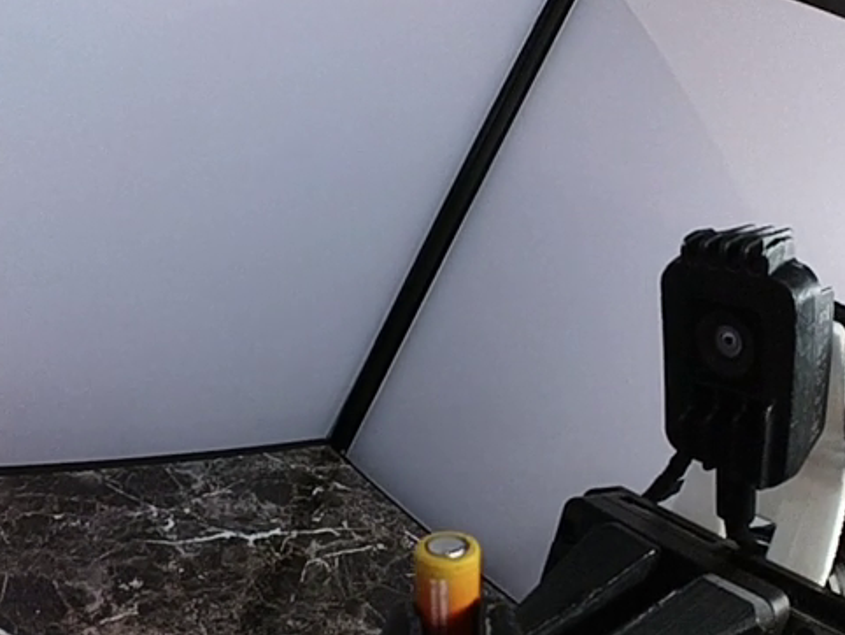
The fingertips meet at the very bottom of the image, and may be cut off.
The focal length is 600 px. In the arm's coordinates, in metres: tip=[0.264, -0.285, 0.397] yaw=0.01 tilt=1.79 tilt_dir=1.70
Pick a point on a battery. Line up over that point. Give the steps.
Battery: at (446, 556)
Going straight down, the gripper lands at: (452, 622)
Offset right in the image ≈ -0.008 m
Offset up in the image ≈ -0.003 m
Image right, in the arm's axes = (cos(yaw), sin(yaw)) = (cos(0.01), sin(0.01)) = (1.000, 0.010)
Image up, in the arm's axes = (-sin(yaw), cos(yaw)) = (-0.010, 1.000)
Move = offset right · image right + offset up · image up = -0.008 · (1.000, 0.010) + (-0.003) · (-0.010, 1.000) = (-0.008, -0.003) m
Target = tip + move = (0.264, -0.285) + (-0.008, -0.003) = (0.256, -0.288) m
Distance to move = √((-0.008)² + (-0.003)²) = 0.009 m
Lined up before moving (within 0.02 m)? 0.009 < 0.02, so yes
